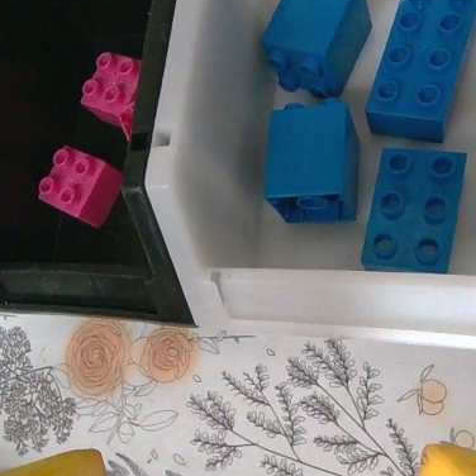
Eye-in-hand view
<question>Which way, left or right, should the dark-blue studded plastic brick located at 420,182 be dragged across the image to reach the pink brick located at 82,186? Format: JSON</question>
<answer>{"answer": "left"}</answer>
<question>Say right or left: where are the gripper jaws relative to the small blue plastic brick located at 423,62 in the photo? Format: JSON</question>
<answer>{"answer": "left"}</answer>
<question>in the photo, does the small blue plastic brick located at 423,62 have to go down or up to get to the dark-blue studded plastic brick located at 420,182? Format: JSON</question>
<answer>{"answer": "down"}</answer>
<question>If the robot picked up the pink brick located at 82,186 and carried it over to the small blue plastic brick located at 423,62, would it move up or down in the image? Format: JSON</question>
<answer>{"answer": "up"}</answer>
